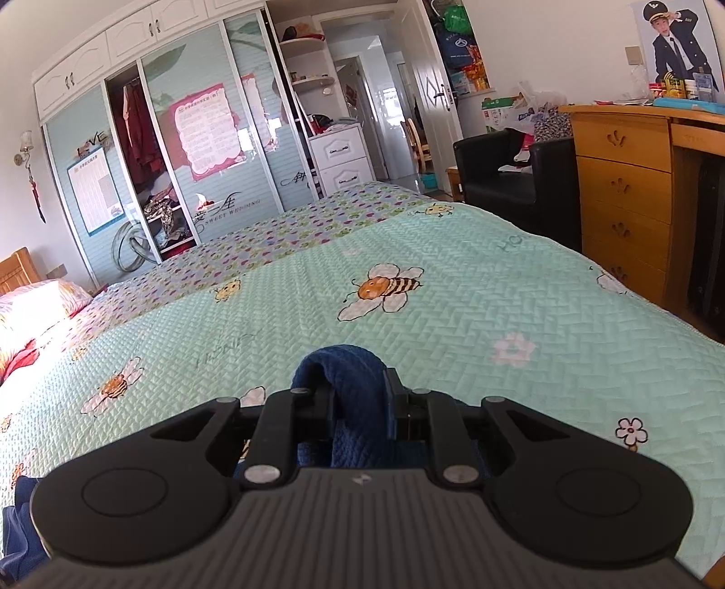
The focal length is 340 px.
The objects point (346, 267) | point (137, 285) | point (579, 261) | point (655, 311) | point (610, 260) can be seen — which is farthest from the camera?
point (137, 285)

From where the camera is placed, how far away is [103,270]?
2.11 m

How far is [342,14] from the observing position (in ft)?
6.97

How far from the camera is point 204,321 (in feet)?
2.13

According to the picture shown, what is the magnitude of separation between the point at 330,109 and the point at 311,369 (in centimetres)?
272.9

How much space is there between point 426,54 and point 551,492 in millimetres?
2725

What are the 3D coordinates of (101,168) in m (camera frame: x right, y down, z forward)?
(-1.972, -0.949, 1.819)

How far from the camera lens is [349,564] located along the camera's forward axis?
39mm

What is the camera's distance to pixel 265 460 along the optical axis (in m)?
0.06

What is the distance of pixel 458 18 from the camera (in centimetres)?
169.7

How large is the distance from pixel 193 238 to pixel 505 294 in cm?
240.6

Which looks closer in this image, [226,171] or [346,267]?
[346,267]

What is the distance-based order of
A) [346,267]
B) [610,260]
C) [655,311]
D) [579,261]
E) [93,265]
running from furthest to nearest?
[93,265] > [610,260] > [346,267] > [579,261] > [655,311]

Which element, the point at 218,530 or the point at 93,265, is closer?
the point at 218,530

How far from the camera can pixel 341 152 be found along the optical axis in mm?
2213

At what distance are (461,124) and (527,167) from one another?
1.10 metres

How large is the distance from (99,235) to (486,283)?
9.032 ft

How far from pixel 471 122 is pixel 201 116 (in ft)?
6.26

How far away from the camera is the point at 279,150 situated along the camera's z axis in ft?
7.02

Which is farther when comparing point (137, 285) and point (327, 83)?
point (327, 83)

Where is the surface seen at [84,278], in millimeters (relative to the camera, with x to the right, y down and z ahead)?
(-2241, -131, 2009)

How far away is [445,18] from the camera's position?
1756 millimetres

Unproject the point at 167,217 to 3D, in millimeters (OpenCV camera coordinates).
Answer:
(-1464, -579, 2160)
